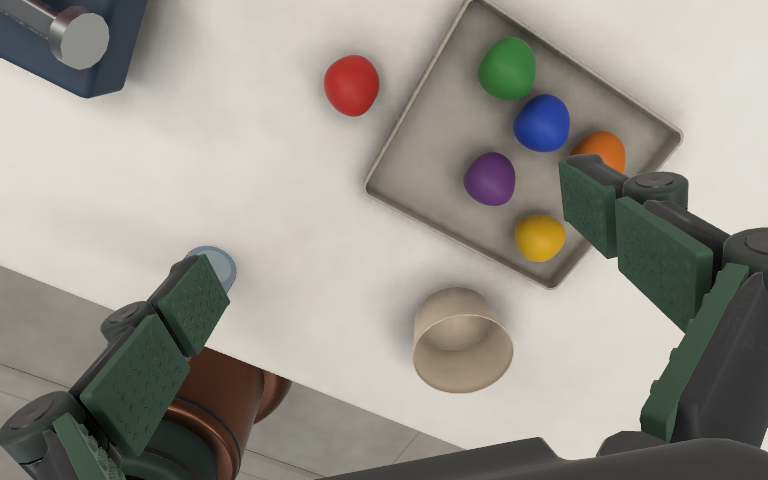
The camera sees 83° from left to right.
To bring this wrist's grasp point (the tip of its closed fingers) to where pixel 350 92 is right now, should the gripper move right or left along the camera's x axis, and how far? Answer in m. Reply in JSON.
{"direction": "left", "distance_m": 0.024}

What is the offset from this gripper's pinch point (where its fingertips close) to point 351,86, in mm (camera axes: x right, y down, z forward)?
(-24, -113, 155)

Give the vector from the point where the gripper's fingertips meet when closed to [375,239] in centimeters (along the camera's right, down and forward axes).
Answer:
(-0.8, 0.1, 25.9)

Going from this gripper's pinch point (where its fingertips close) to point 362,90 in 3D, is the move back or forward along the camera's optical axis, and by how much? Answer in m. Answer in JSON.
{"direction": "forward", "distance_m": 0.160}

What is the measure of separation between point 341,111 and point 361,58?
4.2cm

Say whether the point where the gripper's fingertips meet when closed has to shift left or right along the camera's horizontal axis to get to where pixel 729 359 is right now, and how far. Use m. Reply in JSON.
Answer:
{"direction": "right", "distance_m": 0.057}

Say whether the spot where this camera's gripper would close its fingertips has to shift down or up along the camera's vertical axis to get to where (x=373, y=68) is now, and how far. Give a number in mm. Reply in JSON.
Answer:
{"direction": "up", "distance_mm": 132}

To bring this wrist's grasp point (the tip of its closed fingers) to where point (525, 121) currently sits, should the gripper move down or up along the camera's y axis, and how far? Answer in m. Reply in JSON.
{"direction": "up", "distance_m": 0.092}

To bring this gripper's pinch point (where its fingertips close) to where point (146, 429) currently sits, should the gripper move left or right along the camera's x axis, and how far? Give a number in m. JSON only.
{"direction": "left", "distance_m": 0.066}

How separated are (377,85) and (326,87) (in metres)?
0.04

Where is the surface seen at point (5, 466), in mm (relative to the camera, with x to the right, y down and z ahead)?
(-1444, 864, 1658)

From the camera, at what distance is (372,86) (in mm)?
336

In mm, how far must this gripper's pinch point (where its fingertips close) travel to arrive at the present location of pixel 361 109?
196

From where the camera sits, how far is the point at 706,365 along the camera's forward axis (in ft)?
0.22

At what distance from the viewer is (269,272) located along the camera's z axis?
17.49 inches

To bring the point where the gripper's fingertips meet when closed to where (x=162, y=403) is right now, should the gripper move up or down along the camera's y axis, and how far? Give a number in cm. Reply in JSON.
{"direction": "down", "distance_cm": 5.0}

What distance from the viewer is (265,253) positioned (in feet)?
1.43

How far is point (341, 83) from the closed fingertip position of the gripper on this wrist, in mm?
195

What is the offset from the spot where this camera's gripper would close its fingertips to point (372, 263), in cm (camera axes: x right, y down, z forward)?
(-1.1, 2.5, 27.1)

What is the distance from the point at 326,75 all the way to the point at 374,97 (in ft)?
0.13
